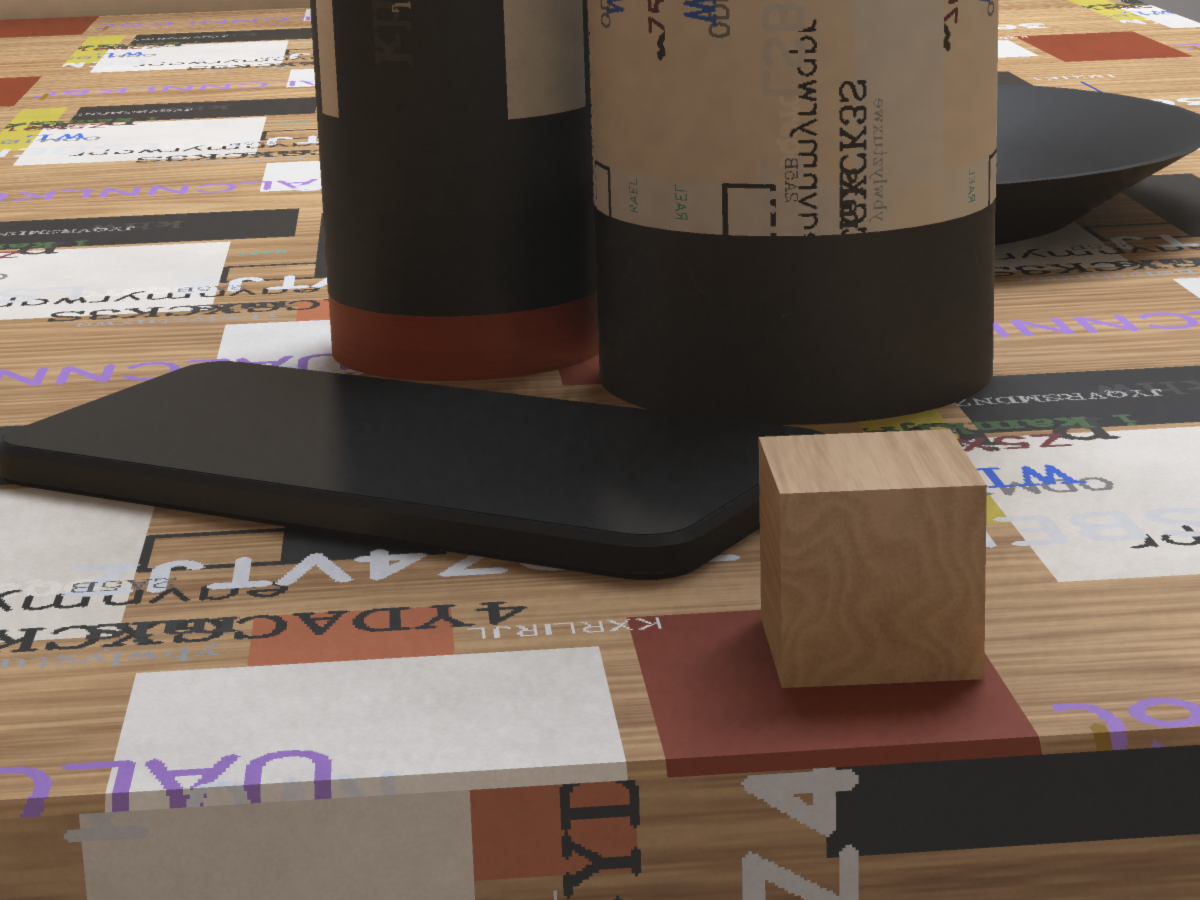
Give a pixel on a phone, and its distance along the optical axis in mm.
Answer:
(413, 465), 478 mm

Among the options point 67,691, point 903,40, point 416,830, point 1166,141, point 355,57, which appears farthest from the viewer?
point 1166,141

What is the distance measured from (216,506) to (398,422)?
4.8 centimetres

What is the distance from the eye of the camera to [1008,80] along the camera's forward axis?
1.00 m

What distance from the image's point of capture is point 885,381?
0.53 meters

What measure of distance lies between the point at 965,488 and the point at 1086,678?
36 mm

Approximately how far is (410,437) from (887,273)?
10.5cm

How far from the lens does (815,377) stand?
0.52 meters

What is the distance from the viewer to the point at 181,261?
0.71m

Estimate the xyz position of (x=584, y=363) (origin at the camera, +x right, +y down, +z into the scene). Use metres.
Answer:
(-0.004, -0.020, 0.582)

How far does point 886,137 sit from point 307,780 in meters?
0.21

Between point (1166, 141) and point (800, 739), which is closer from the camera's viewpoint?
point (800, 739)

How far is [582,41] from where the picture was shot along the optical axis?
56.7 centimetres

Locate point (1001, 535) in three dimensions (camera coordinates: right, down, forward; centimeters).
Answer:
(7.2, 1.5, 45.3)

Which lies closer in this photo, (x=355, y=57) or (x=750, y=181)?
(x=750, y=181)

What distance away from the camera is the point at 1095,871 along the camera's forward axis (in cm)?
36.9

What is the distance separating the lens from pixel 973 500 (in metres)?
0.38

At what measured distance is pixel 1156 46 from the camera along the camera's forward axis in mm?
1080
